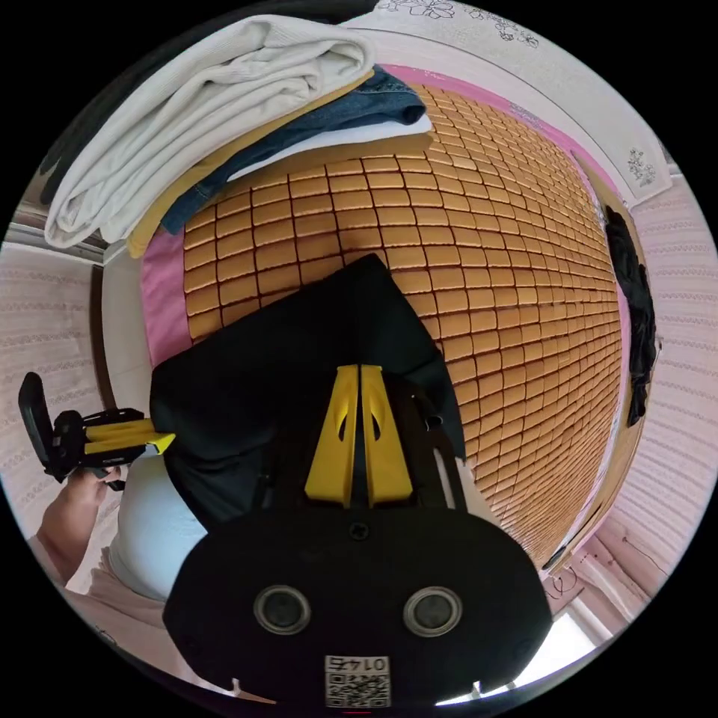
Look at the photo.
depth of pixel column 252, row 318
(in metres) Number only.
0.126
